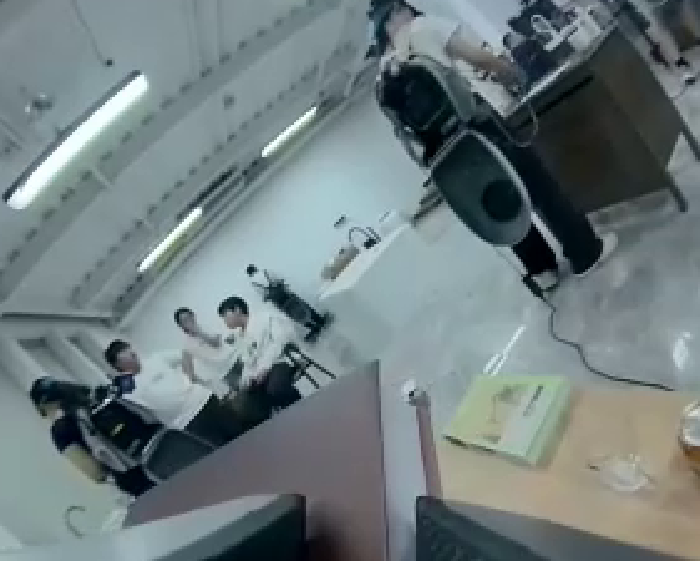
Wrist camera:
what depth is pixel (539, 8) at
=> around 419.8cm
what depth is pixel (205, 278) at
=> around 523.8cm
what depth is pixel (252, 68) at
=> around 398.6cm
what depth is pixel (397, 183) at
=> around 606.1cm
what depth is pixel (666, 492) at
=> around 32.7cm
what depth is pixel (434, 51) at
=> around 144.5cm
